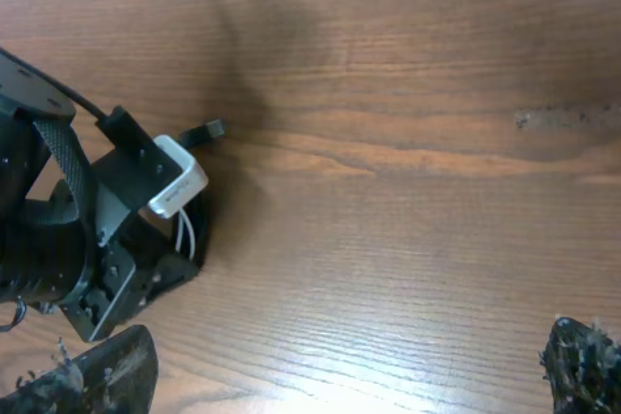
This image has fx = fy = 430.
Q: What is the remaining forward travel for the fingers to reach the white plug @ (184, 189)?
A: 19.4 cm
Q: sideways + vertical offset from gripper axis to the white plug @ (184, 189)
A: left 10.7 cm; down 3.1 cm
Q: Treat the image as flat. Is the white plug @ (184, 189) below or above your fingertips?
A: above
